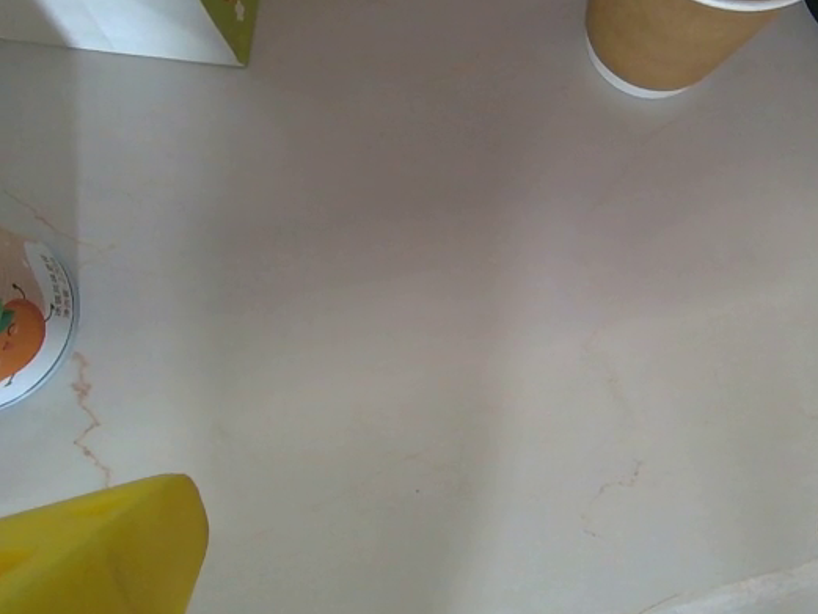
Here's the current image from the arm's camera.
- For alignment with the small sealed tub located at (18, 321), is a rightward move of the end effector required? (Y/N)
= N.
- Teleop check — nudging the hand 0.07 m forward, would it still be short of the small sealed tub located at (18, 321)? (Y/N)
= Y.
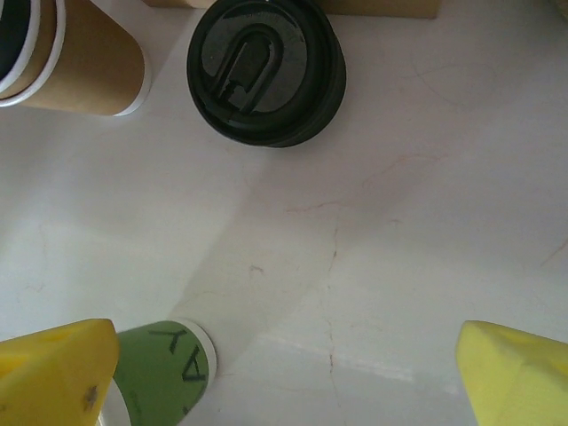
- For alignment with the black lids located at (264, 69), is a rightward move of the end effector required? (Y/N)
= N.
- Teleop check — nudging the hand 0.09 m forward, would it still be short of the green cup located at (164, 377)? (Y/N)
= N.
